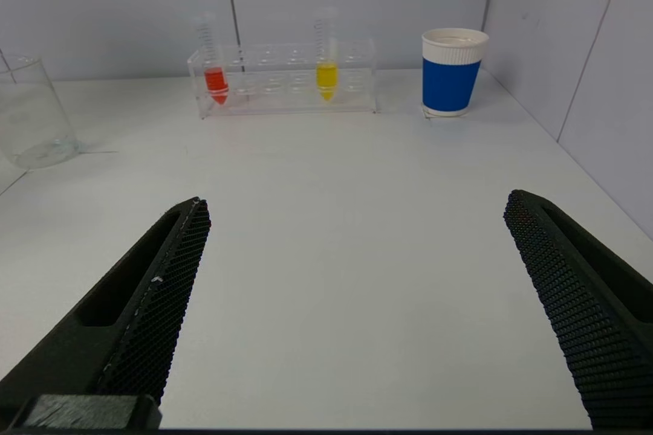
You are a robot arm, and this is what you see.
Input: I'm about to grab the blue paper cup. How wide is it?
A: 3.8 in B: 1.1 in C: 1.6 in D: 2.5 in
Output: D
Input: What is the real-world size of the blue paper cup at its longest?
A: 4.2 in B: 8.0 in
Output: A
